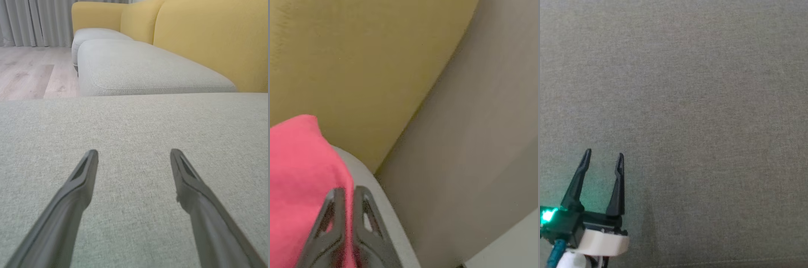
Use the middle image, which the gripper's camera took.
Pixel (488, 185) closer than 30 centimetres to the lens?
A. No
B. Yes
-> A
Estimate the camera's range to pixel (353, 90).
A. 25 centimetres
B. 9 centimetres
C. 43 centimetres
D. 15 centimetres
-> C
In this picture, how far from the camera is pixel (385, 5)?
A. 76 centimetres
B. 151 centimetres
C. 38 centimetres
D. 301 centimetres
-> C
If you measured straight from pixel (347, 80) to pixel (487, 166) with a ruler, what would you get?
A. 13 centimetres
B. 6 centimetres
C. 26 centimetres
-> C
